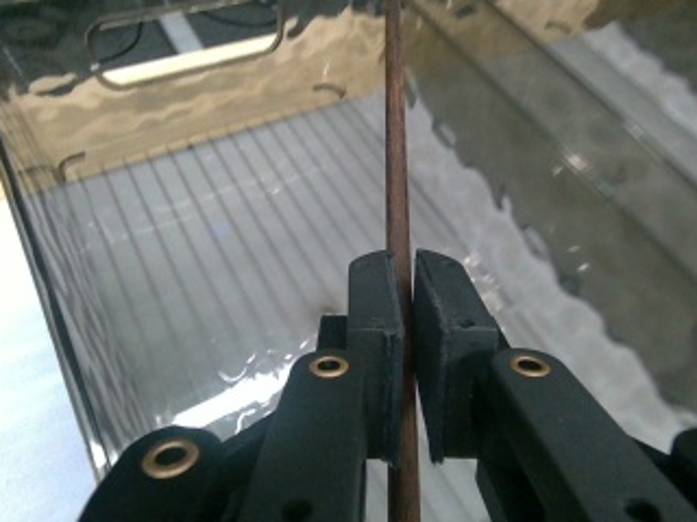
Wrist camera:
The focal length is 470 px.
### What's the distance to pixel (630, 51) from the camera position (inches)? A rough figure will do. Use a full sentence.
From the lens, pixel (630, 51) is about 12 inches away.

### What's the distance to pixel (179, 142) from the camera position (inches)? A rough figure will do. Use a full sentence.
From the lens, pixel (179, 142) is about 9 inches away.

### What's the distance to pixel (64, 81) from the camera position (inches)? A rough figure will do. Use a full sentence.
From the lens, pixel (64, 81) is about 8 inches away.

